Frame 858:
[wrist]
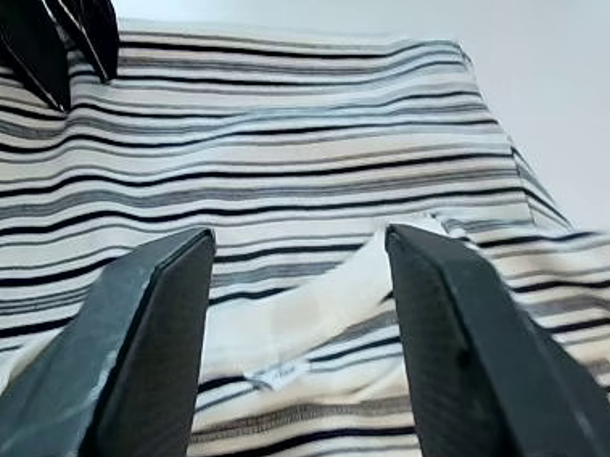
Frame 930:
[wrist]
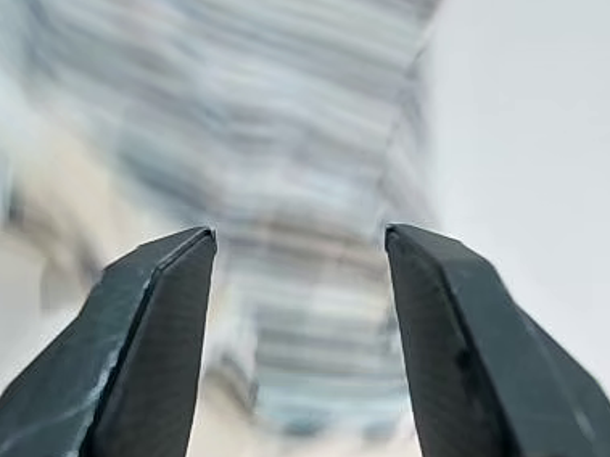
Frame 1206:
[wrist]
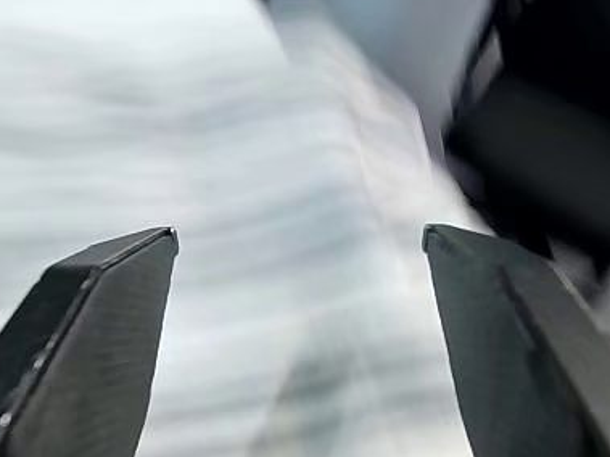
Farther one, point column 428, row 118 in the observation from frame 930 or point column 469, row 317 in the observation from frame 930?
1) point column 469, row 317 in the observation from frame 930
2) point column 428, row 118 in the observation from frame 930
2
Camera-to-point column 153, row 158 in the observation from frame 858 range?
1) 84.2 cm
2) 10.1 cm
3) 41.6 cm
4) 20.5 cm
4
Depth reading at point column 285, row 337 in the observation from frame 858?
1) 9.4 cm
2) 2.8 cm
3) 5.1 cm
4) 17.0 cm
4
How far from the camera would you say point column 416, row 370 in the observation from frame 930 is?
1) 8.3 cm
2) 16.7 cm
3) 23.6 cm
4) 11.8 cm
1
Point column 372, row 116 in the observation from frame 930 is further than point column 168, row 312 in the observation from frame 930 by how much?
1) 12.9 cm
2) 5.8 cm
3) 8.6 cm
1
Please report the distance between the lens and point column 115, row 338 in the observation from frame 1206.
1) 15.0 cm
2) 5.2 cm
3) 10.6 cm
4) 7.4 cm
4
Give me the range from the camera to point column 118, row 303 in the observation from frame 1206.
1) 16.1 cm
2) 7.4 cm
2
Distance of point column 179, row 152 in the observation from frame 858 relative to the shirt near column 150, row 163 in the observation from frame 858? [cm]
1.3 cm
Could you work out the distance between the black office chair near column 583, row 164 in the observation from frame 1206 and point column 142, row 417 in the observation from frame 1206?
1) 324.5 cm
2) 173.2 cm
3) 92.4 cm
3
